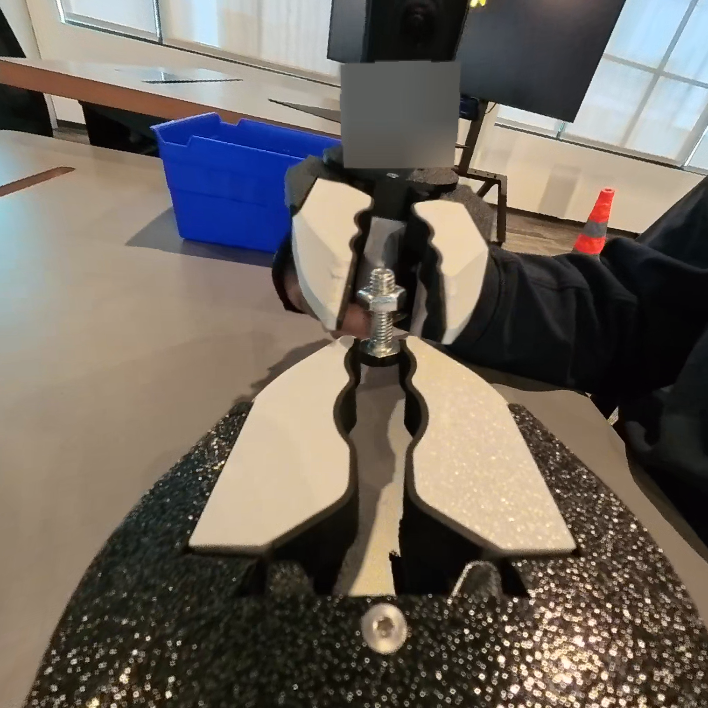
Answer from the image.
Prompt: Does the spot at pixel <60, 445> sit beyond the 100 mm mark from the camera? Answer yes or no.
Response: Yes

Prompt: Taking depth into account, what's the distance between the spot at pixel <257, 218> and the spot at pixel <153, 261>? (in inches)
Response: Approx. 4.4 in

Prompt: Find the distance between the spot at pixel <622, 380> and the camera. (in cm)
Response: Approx. 30.9 cm

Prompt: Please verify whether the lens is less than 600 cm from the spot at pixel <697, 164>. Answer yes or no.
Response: Yes

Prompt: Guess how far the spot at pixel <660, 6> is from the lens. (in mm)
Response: Approx. 3073 mm

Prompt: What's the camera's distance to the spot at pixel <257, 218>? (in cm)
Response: Approx. 41.4 cm

